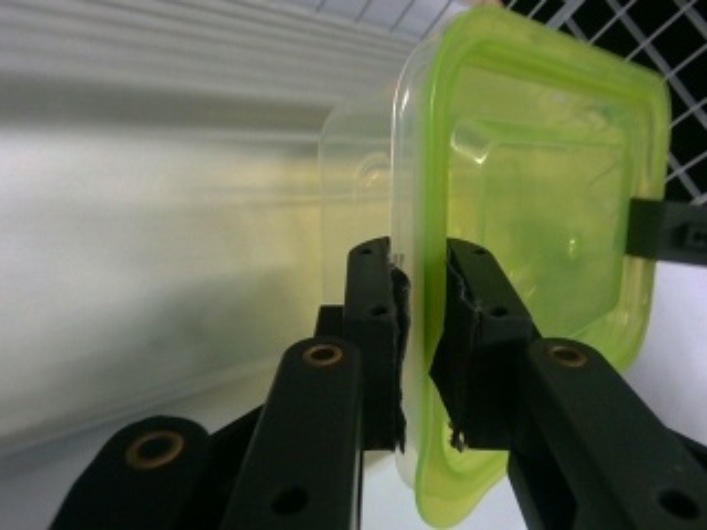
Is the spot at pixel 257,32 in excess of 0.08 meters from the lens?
yep

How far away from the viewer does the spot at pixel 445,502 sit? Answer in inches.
4.0 inches, roughly.

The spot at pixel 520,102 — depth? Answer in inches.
It's roughly 6.4 inches from the lens.

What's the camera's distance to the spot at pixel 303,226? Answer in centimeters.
Roughly 16.2 centimeters.

